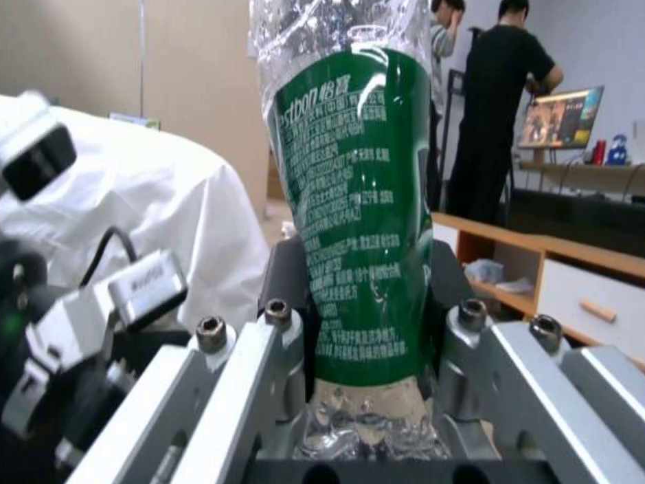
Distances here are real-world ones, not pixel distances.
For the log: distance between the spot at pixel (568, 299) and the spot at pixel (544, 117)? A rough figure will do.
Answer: 6 feet
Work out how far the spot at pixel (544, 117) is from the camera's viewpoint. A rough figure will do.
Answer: 9 feet
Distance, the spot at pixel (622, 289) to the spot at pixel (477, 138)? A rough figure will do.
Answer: 5 feet
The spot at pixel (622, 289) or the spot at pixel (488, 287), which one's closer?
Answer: the spot at pixel (622, 289)
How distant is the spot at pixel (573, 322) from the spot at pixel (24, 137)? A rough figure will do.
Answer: 5 feet
